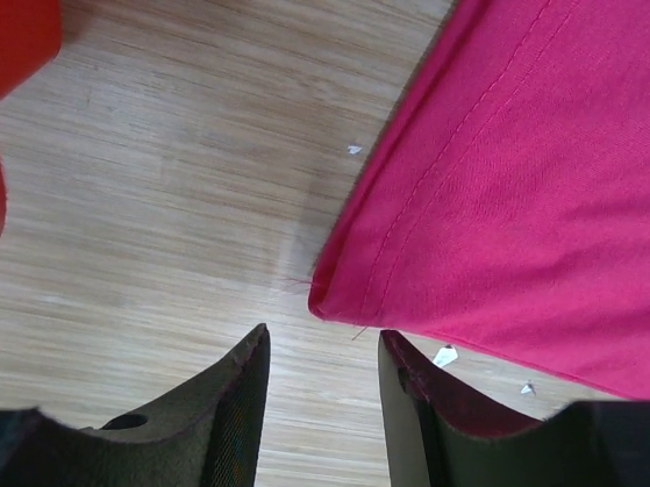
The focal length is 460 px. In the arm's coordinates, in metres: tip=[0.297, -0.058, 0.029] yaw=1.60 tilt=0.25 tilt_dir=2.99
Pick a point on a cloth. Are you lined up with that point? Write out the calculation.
Cloth: at (523, 223)
Going straight down, the gripper lands at: (325, 319)
Gap right in the image ≈ 0.064 m
Gap up in the image ≈ 0.032 m
Image right, in the arm's axes = (cos(yaw), sin(yaw)) = (cos(1.60), sin(1.60)) = (-0.029, 1.000)
Image up, in the arm's axes = (-sin(yaw), cos(yaw)) = (-1.000, -0.029)
Move = gap right × image right + gap up × image up = 0.064 × (-0.029, 1.000) + 0.032 × (-1.000, -0.029) = (-0.034, 0.063) m
New position = tip + move = (0.297, -0.058) + (-0.034, 0.063) = (0.263, 0.005) m
Distance to move = √((-0.034)² + 0.063²) = 0.072 m
Lined up (within 0.02 m)? 0.072 ≥ 0.02, so no
